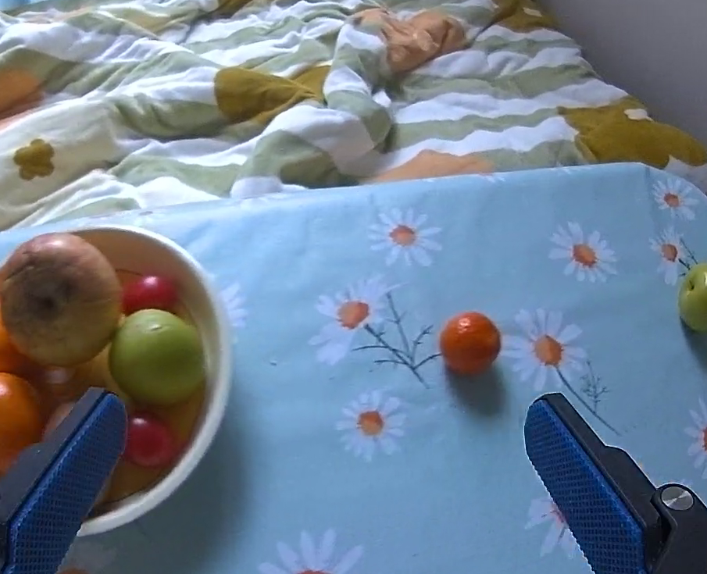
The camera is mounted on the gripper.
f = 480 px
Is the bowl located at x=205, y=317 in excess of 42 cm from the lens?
no
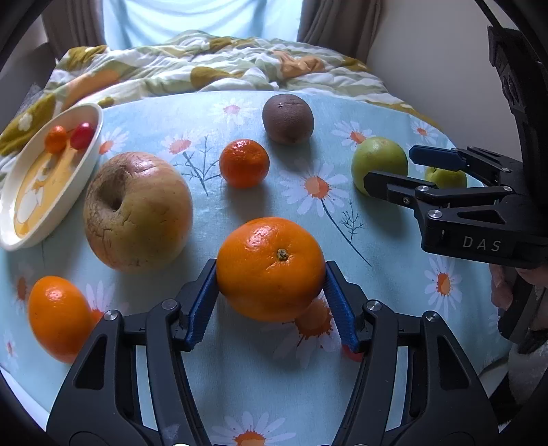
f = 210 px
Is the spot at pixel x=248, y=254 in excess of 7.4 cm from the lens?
yes
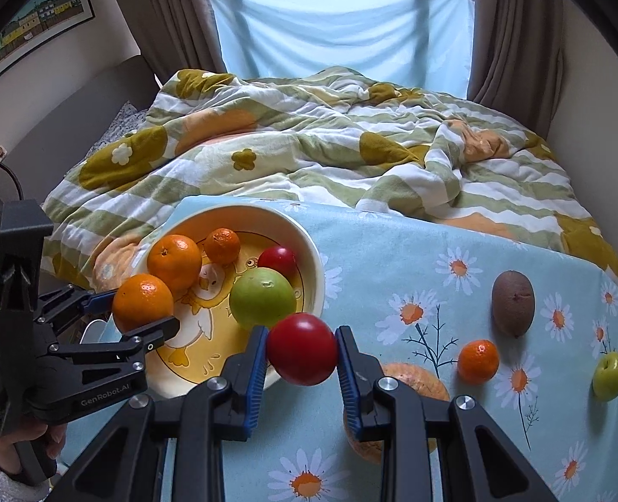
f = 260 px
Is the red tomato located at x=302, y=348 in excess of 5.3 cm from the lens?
yes
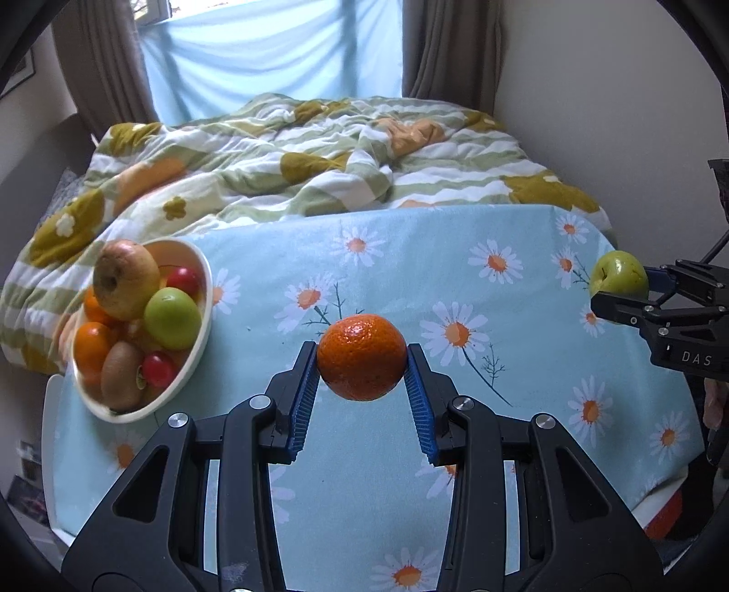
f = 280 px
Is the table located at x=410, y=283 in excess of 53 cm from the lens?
no
